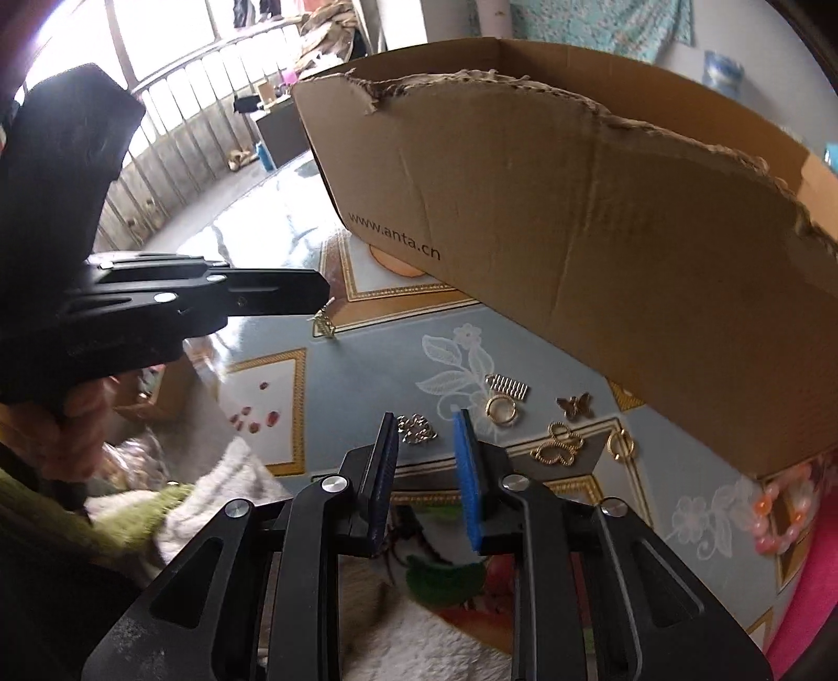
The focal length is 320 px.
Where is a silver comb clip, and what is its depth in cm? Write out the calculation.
Pixel: (507, 386)
Edges: (484, 377), (526, 394)
Apparent span = √((526 − 484)² + (394 − 377)²) = 45 px
Actual span ≈ 2.2 cm
Depth = focal length × actual span ÷ apparent span = 320 × 2.2 ÷ 45 = 15.6 cm
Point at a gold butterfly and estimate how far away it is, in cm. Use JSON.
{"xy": [577, 405], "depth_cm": 14.2}
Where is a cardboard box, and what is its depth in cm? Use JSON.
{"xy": [682, 268], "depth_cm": 7.4}
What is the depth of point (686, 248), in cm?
6.8
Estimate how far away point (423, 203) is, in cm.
14.4
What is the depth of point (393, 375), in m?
0.165
